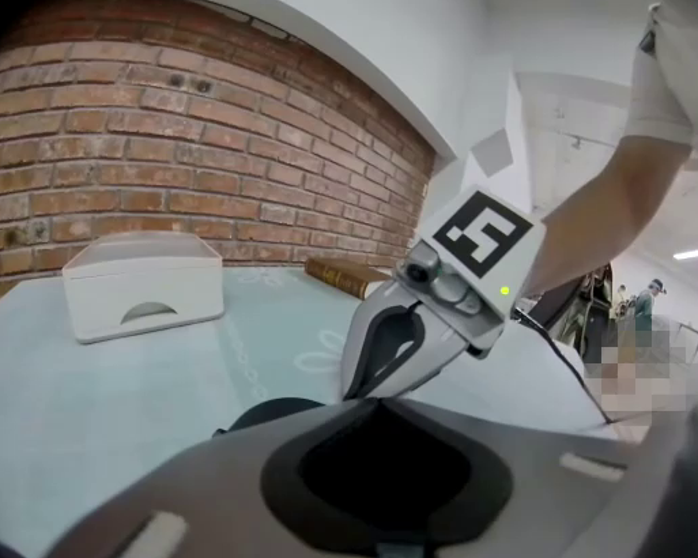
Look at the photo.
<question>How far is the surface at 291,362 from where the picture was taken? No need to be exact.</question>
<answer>21 centimetres from the camera.</answer>
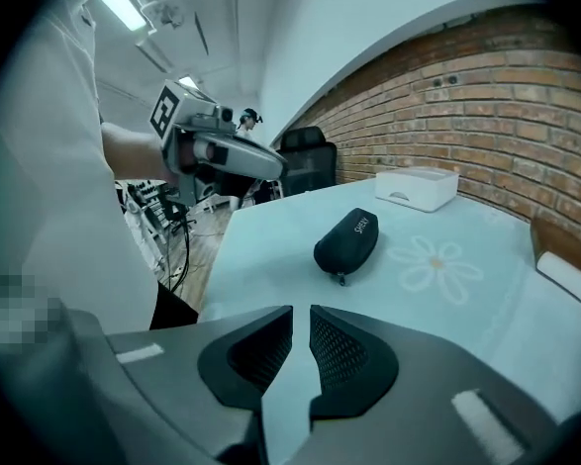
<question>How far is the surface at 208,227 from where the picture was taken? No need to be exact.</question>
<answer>304 centimetres from the camera.</answer>
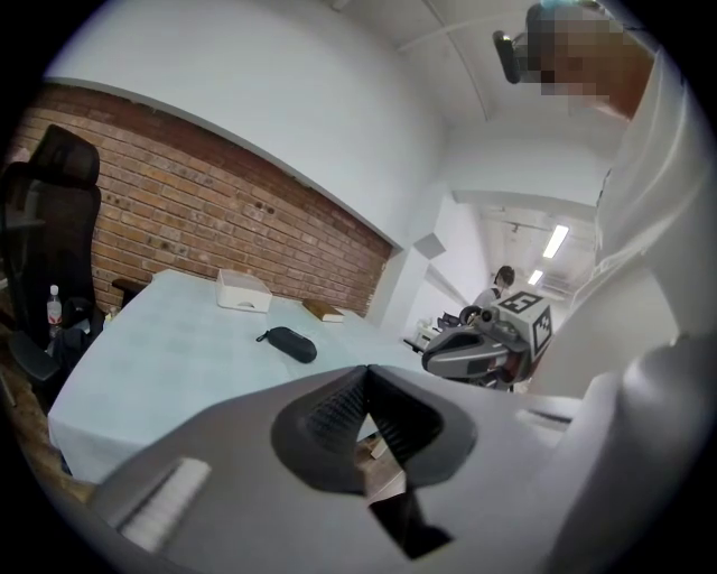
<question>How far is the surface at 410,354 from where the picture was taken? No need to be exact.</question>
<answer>84 centimetres from the camera.</answer>
